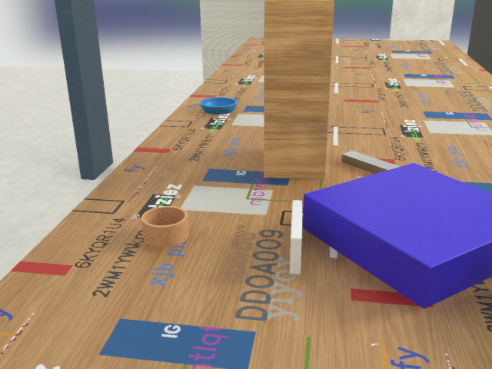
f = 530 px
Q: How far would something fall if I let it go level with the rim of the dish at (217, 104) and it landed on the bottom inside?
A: 1.0 cm.
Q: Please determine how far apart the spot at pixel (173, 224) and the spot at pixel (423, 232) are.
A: 19.4 cm.
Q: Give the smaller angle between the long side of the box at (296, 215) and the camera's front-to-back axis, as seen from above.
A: 6 deg.
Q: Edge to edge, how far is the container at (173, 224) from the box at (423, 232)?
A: 9.8 cm.
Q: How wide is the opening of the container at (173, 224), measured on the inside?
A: 3.4 cm.
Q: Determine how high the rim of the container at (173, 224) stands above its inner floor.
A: 1.6 cm.
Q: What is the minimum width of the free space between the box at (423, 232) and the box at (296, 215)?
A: 0.6 cm.
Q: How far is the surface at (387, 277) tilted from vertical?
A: 0 deg.
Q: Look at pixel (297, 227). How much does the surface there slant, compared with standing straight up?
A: 88 deg.
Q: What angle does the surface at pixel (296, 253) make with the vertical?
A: 0 deg.
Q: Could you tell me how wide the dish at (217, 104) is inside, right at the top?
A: 5.1 cm.
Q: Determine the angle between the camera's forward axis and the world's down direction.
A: 66 deg.
